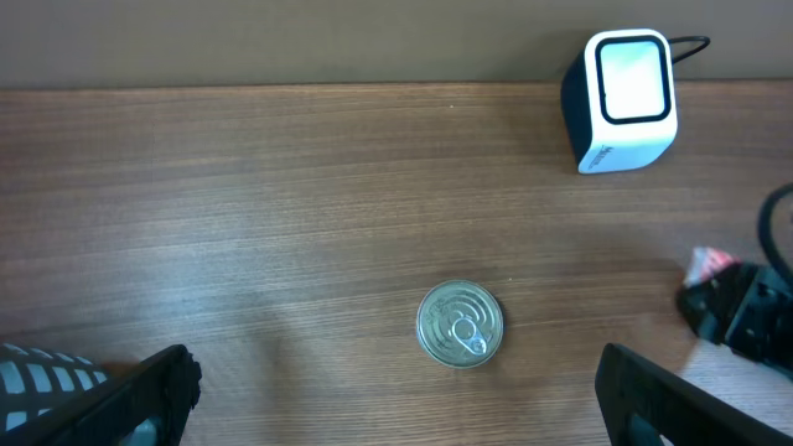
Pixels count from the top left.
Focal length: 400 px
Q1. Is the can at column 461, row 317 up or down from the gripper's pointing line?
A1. down

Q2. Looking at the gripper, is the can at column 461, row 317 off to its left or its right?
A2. right

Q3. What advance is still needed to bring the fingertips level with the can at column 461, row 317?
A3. 20.9 cm

